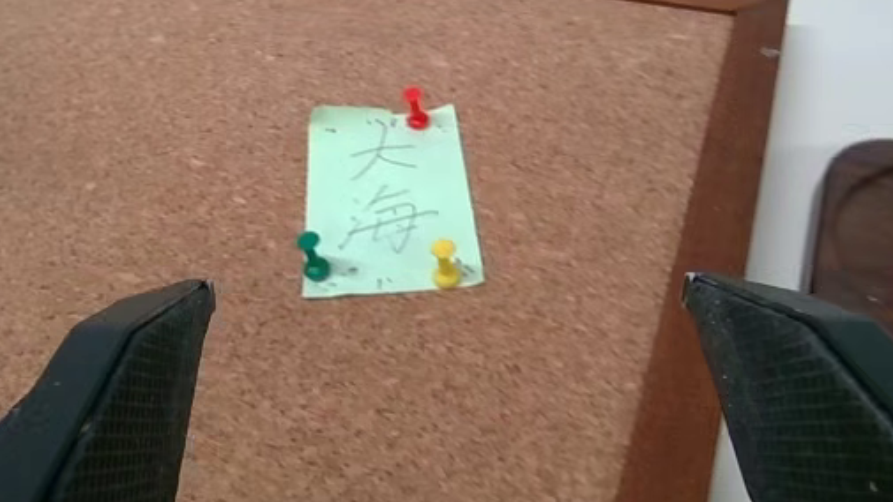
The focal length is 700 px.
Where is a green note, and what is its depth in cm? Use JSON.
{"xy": [389, 200], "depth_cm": 21.2}
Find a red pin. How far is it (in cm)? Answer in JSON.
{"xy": [416, 106], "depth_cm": 23.1}
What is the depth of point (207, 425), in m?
0.168
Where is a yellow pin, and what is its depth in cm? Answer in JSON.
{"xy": [442, 264], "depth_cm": 18.3}
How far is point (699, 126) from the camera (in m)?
0.222
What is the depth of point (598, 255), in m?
0.192
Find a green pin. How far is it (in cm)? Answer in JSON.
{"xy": [313, 257], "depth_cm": 19.3}
